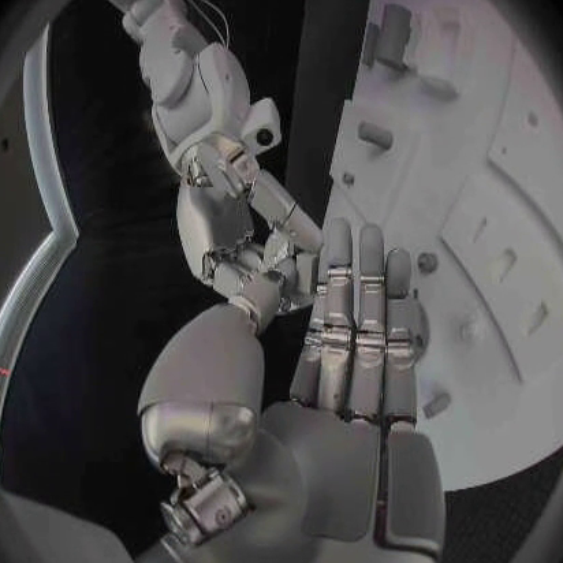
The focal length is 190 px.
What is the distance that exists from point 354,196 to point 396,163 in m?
0.082

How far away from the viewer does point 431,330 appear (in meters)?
0.137

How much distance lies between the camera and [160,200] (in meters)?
1.177

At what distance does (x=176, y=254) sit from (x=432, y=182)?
4.220ft

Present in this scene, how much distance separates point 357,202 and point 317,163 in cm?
20.2

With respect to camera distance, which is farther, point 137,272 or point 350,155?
point 137,272

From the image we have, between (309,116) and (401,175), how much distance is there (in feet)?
1.139

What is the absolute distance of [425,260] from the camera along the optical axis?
13.1cm

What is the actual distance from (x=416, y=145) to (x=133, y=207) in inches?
66.28

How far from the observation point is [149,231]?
1.209m

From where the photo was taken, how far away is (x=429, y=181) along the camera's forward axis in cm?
12.9

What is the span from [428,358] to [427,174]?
14.0cm

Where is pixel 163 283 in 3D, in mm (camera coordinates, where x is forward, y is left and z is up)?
(962, 698, 0)

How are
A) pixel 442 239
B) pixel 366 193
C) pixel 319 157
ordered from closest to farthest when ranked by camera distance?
pixel 442 239 < pixel 366 193 < pixel 319 157

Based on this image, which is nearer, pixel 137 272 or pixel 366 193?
pixel 366 193

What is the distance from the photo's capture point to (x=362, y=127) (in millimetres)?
150

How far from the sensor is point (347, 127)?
0.229 m

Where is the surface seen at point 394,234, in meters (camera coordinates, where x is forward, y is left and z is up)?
(0.184, -0.126, 0.044)

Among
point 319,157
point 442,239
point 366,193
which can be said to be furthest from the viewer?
point 319,157

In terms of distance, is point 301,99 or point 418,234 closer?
point 418,234

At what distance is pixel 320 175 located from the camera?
0.378m

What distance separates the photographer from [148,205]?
1176 millimetres

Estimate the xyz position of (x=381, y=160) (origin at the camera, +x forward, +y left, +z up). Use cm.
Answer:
(17.5, -11.2, 11.1)
